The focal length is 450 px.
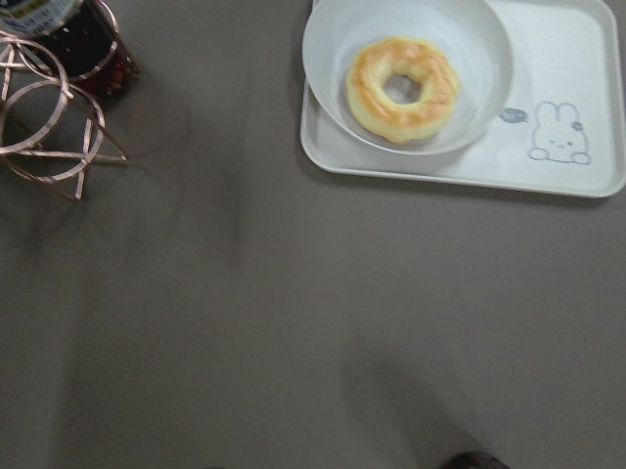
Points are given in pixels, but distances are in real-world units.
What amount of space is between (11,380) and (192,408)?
15.6cm

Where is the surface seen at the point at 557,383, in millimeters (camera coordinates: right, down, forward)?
(209, 126, 390)

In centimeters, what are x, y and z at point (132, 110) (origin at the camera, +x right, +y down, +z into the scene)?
(-17.5, -12.2, 44.0)

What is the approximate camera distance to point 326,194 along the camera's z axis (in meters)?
0.423

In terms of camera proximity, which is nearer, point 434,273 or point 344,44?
point 434,273

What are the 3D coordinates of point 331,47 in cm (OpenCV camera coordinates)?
(1.7, -18.7, 44.8)

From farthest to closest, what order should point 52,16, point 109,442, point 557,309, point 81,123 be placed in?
point 81,123
point 557,309
point 109,442
point 52,16

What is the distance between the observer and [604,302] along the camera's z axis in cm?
40.6

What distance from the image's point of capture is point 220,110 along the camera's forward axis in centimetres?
44.1

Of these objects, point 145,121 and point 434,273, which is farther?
point 145,121

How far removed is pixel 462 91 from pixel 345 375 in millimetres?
293

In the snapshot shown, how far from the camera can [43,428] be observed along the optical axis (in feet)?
1.232

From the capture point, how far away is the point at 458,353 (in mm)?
394

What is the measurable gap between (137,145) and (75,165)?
2.35 inches

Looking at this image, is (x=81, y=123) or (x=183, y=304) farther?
(x=81, y=123)

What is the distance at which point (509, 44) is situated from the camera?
43.7 centimetres

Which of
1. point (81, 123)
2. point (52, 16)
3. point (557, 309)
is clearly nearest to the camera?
point (52, 16)

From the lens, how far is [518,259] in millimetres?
413

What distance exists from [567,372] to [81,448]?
415mm

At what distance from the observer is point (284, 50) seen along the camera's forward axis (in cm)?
45.7

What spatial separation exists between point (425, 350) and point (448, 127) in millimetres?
210

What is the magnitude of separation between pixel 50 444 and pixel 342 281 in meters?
0.278

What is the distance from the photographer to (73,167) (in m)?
0.426
